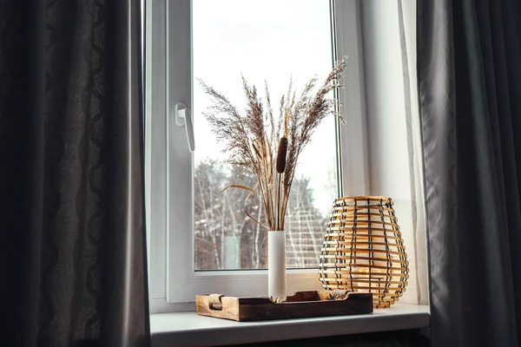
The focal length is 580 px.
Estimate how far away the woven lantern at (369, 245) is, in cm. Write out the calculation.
Edge pixels: (377, 195), (377, 308)
Actual size ≈ 31.1 cm
Apparent size = 308 - 195 = 113 px
Distance = focal length · actual size / apparent size = 580 · 31.1 / 113 = 159.6 cm
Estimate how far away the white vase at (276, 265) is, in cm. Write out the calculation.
Edge pixels: (276, 230), (276, 300)
Actual size ≈ 17.7 cm
Apparent size = 300 - 230 = 70 px
Distance = focal length · actual size / apparent size = 580 · 17.7 / 70 = 146.7 cm
